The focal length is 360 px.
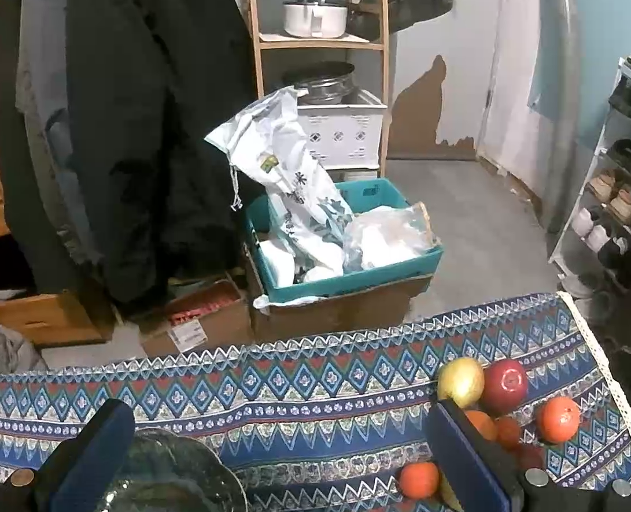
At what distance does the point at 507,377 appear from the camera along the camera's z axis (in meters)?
0.40

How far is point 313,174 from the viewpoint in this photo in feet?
2.37

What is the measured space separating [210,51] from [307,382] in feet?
1.86

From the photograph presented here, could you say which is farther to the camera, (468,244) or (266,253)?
(468,244)

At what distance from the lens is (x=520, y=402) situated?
1.279 feet

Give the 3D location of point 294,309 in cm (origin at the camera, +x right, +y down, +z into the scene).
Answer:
(-3.7, 9.5, 62.5)

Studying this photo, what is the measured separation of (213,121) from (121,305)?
58.5 cm

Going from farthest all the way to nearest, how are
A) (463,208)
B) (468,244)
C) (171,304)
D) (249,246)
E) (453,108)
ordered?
(453,108) → (463,208) → (468,244) → (171,304) → (249,246)

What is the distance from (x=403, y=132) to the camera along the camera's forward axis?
171.2 centimetres

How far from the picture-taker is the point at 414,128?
1705 millimetres

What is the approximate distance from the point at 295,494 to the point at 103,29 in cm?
67.1

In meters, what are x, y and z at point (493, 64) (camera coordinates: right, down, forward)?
(0.956, -1.032, 1.509)

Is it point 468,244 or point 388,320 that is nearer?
point 388,320

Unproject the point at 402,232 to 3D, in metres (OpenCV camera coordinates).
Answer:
(0.167, -0.047, 0.671)

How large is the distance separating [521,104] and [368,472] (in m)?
1.84

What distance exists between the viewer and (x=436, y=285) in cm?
110.6

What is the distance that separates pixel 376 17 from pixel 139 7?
531mm

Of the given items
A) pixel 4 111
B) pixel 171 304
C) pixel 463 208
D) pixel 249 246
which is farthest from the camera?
pixel 463 208

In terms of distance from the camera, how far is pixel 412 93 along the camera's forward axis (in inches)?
62.03

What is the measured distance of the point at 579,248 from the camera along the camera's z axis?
1090 millimetres

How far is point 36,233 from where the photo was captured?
51.3 centimetres

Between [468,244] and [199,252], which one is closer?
[199,252]

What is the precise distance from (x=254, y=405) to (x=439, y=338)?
0.911 ft
